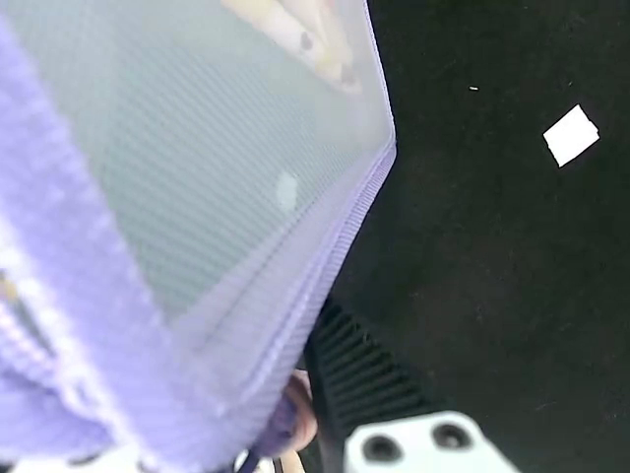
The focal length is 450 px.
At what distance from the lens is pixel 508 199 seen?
0.246 meters

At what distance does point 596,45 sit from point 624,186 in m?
0.077

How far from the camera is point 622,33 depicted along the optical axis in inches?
8.76

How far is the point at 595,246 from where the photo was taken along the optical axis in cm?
25.3

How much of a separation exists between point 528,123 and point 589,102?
0.032 metres

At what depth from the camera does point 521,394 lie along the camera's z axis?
27.9cm

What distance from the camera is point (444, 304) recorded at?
0.264 m

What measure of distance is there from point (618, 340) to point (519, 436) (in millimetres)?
86

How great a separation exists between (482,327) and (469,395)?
0.155ft

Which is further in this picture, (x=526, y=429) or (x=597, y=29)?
(x=526, y=429)

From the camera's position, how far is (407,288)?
261 millimetres

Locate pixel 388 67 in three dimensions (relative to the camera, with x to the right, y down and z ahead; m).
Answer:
(0.040, -0.084, 0.228)

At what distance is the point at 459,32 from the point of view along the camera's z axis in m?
0.223

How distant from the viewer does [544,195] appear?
0.246 meters

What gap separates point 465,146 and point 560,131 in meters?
0.050

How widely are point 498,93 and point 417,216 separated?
0.246ft

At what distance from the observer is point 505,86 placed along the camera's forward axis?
0.230 m

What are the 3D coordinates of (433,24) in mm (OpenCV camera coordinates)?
(61, -103, 222)

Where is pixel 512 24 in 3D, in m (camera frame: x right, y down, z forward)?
(0.100, -0.103, 0.222)
